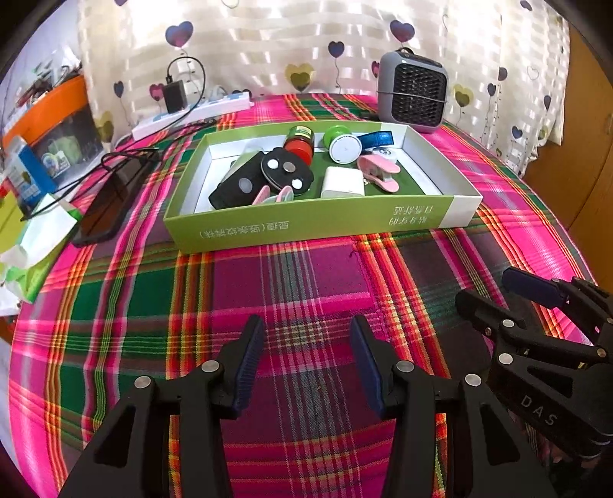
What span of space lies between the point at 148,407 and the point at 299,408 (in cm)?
7.1

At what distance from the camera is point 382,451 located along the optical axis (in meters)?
0.08

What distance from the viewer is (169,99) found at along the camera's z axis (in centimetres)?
32.3

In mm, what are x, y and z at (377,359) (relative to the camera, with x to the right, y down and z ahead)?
(27, 37, 80)

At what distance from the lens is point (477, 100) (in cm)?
44.3

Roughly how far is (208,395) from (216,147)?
0.25 meters

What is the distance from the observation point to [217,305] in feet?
0.44

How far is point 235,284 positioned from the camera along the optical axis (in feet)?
0.47

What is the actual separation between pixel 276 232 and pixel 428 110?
0.33 metres

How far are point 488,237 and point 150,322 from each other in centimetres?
27.7

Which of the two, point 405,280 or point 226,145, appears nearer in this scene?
point 405,280

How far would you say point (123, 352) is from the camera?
0.357 ft

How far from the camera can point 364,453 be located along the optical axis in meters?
0.08

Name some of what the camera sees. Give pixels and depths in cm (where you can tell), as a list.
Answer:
- green cap [335, 132]: 22.0 cm
- heart-patterned curtain [267, 38]
- black case [238, 184]: 16.6 cm
- green-and-white box [306, 226]: 15.0 cm
- red cap [300, 143]: 19.5 cm
- plaid-covered counter [306, 290]: 14.0 cm

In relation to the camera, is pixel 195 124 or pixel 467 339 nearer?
pixel 467 339

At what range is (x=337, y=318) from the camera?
5.06 inches

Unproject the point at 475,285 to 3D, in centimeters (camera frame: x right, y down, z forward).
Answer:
(12.4, 1.8, 14.0)

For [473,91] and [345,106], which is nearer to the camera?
[345,106]
